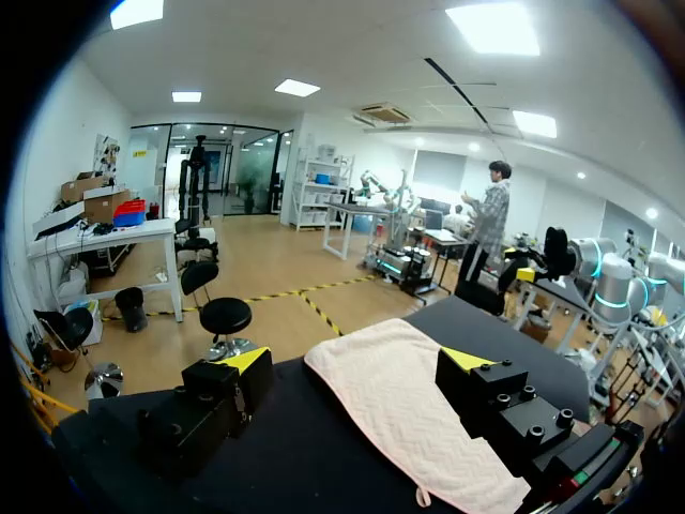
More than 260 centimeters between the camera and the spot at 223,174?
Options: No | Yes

Yes

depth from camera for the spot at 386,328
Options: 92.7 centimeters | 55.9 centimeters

55.9 centimeters

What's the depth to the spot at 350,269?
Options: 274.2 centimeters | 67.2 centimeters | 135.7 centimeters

274.2 centimeters

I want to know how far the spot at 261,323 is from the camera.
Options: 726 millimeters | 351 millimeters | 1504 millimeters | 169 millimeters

1504 millimeters

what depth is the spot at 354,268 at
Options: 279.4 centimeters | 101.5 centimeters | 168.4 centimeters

279.4 centimeters

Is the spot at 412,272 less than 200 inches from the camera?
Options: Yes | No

Yes

